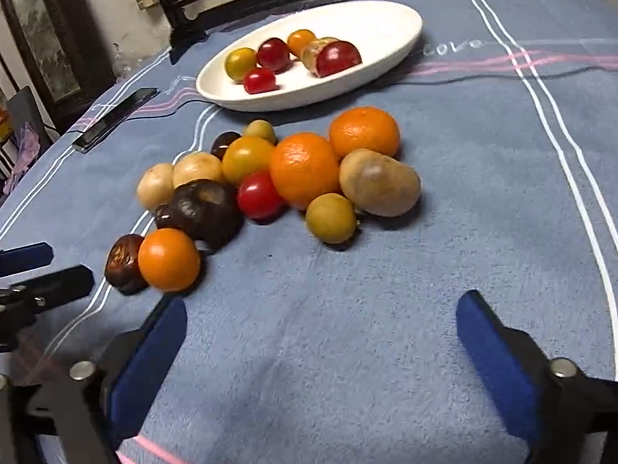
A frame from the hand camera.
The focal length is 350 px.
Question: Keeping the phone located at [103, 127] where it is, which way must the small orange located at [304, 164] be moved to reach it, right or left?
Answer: left

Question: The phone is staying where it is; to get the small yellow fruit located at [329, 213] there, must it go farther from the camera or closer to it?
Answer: farther

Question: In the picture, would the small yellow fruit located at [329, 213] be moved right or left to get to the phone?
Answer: left

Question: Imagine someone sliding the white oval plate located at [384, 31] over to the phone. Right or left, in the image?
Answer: left

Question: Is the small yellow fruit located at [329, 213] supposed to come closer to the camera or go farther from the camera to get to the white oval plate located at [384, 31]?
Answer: farther

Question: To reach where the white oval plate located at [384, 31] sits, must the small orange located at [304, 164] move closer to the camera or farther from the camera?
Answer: farther

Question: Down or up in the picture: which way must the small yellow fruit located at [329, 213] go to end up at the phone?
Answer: up

